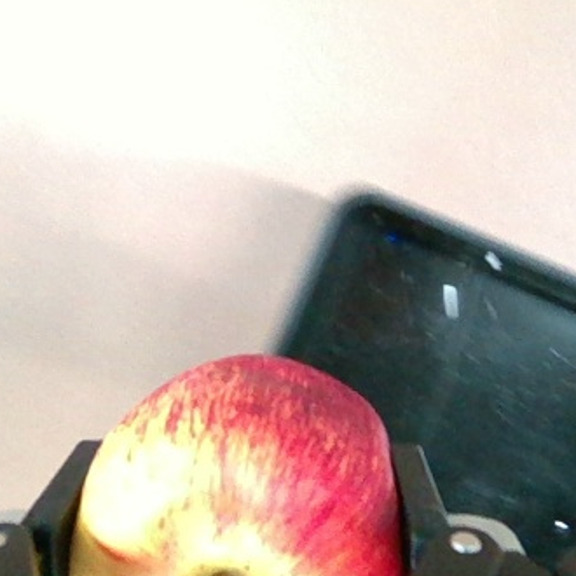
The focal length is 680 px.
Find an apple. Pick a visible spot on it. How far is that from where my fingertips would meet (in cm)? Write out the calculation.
Where the fingertips would meet: at (247, 495), depth ≈ 16.4 cm
Apple: at (240, 524), depth ≈ 11.4 cm
Forward = object depth − fingertip depth = 11.4 − 16.4 = -5.0 cm
Right of the fingertips ≈ 0.2 cm
Down from the fingertips ≈ -1.4 cm
Straight-line distance = √(forward² + right² + down²) = √((-5.0)² + 0.2² + (-1.4)²) = 5.2 cm
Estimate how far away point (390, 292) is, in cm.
34.6
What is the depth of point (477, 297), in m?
0.338
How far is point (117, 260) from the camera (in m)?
0.373
